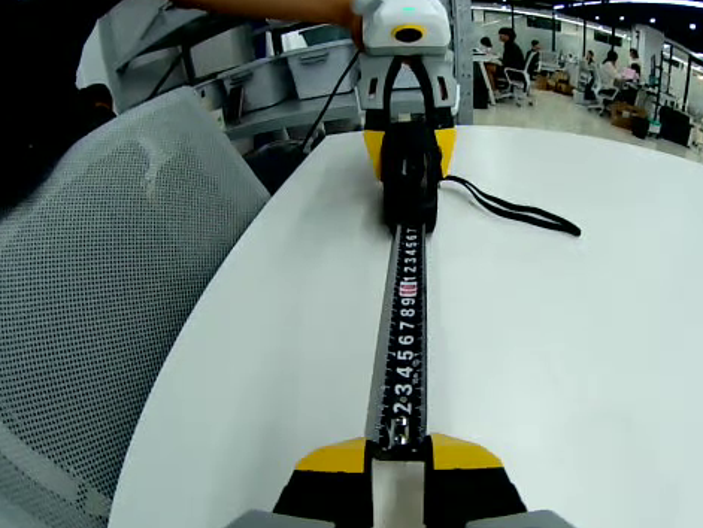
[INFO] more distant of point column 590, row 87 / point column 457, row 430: point column 590, row 87
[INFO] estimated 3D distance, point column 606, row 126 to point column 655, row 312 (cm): 466.3
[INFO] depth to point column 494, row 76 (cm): 354.8
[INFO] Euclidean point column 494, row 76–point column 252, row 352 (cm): 476.7
